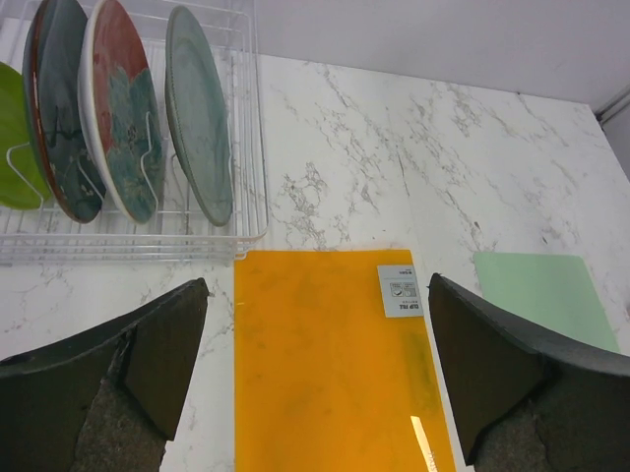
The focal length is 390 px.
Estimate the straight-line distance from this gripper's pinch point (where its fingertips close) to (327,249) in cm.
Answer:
37.1

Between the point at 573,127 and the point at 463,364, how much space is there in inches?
34.98

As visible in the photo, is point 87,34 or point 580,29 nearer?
point 87,34

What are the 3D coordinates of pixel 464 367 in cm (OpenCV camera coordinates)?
(4.2, 3.8, 11.2)

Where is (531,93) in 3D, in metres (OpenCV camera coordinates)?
(0.446, -0.305, 0.811)

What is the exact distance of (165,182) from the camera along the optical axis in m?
0.501

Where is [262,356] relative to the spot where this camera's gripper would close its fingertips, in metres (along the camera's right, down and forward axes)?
(-0.065, 0.116, 0.287)

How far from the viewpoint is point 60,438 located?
67mm

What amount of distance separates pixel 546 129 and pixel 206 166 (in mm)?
708

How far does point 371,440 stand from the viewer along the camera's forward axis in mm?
426

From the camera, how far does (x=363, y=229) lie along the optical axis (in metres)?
0.550

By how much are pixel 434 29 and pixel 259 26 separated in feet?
0.959

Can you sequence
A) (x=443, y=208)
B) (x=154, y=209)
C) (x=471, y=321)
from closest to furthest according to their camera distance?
(x=471, y=321)
(x=154, y=209)
(x=443, y=208)

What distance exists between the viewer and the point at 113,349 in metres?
0.083

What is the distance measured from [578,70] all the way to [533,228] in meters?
0.382

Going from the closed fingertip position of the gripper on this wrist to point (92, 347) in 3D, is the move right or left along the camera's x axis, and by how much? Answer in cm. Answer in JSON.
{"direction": "left", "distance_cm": 4.7}

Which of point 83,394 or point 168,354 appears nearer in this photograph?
point 83,394

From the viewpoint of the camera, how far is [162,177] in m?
0.498

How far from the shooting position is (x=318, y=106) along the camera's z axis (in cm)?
63.2

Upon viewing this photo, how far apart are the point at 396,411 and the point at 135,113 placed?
0.456 m

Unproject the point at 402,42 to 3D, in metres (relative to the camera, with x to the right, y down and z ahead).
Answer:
(0.141, -0.338, 0.664)

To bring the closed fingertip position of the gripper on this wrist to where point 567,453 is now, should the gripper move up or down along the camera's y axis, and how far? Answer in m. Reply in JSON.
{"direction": "down", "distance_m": 0.021}

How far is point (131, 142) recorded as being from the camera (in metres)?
0.417

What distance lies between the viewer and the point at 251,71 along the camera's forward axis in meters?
0.626

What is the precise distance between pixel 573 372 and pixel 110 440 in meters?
0.091

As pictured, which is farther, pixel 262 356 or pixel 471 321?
pixel 262 356

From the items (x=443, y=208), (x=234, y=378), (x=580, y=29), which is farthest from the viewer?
(x=580, y=29)
